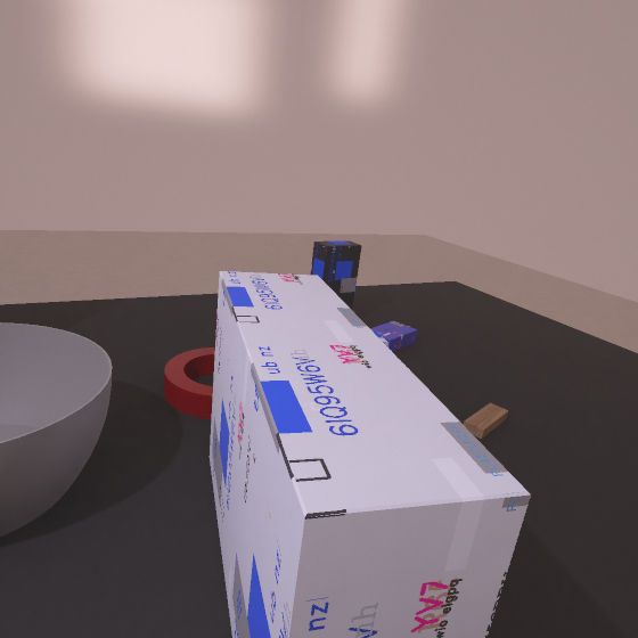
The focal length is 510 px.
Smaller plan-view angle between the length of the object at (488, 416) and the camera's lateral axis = 48°
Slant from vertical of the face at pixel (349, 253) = 0°
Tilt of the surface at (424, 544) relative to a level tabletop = 90°
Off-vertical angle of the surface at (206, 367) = 0°
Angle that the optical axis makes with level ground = 19°
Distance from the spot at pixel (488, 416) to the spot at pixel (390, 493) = 39.5 centimeters
